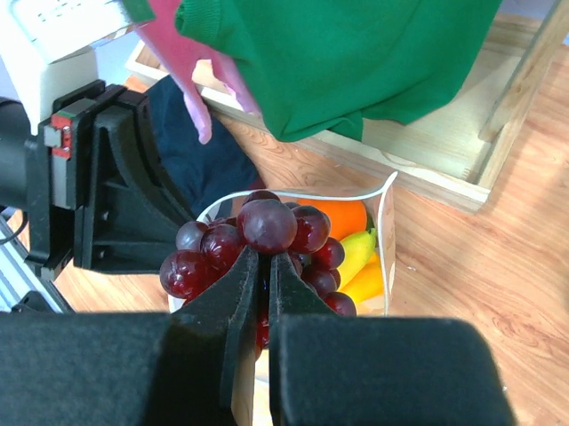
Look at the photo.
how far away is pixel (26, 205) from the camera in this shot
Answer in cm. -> 18.1 cm from the camera.
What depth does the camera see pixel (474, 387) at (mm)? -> I'd say 29 mm.
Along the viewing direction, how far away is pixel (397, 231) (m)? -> Maybe 0.431 m.
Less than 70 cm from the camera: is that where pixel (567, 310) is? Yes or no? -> Yes.
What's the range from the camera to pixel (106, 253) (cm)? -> Roughly 21.2 cm.
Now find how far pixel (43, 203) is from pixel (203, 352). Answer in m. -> It's about 0.165 m.
